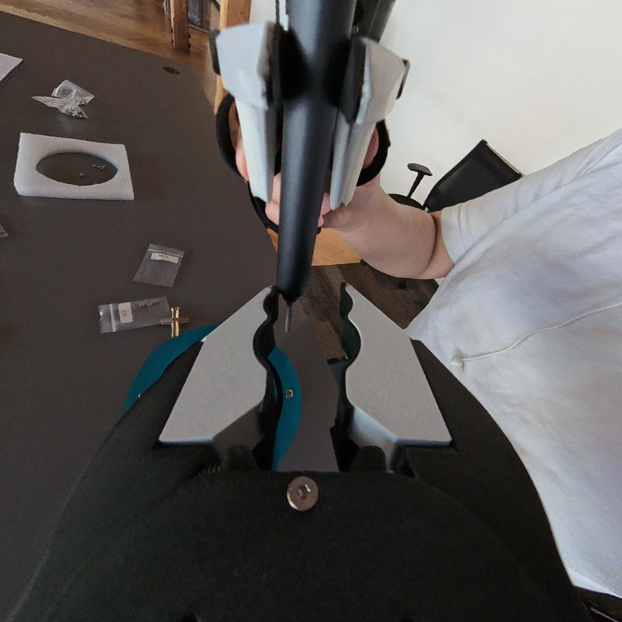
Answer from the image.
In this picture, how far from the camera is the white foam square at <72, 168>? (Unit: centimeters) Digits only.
36.3
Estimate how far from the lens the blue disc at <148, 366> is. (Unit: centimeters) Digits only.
18.6
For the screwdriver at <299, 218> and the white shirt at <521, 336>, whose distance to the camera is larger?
white shirt
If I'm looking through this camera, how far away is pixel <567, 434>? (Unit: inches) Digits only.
8.4
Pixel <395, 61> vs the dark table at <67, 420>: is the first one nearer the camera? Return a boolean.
True
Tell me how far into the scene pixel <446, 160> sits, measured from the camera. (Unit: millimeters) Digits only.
2130
